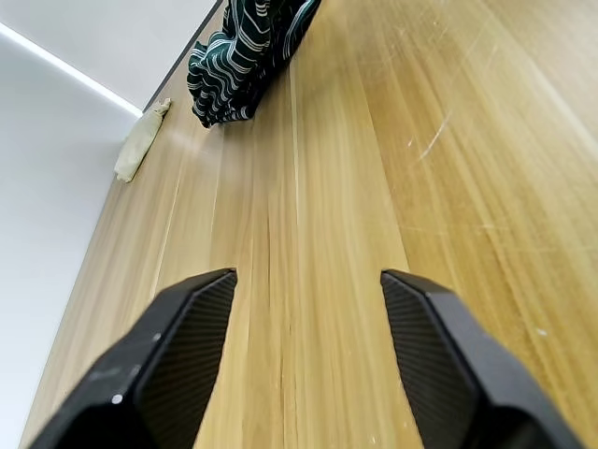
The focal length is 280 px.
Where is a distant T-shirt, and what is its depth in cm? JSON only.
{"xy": [245, 51], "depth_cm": 29.3}
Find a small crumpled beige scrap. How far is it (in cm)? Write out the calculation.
Position in the image: (141, 140)
Endpoints: (117, 178), (160, 103)
Apparent span = √((160 − 117)² + (178 − 103)²) = 86 px
Actual span ≈ 21.0 cm
Distance from the camera = focal length × actual span / apparent span = 280 × 21.0 / 86 = 68.4 cm
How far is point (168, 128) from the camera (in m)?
0.613
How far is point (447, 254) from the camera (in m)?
0.140
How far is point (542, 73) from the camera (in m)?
0.137
